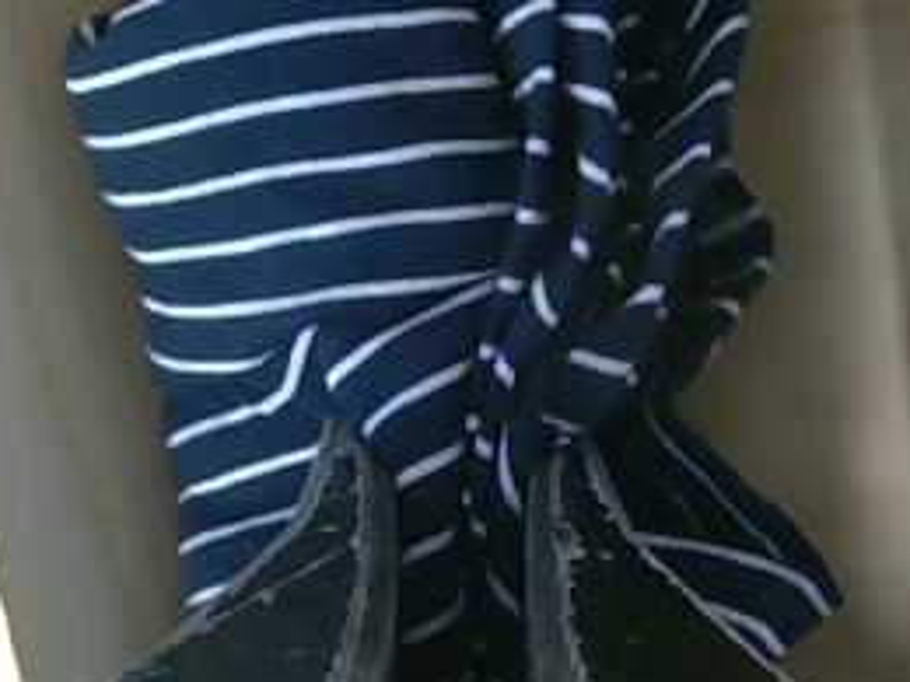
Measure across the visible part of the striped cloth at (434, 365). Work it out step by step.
Actual size ≈ 6.3 cm
Edge pixels: (166, 428), (756, 290)
Size in pixels = sqrt((756 - 166)^2 + (428 - 290)^2) = 606 px
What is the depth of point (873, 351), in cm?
15.5
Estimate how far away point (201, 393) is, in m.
0.142
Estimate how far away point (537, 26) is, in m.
0.127
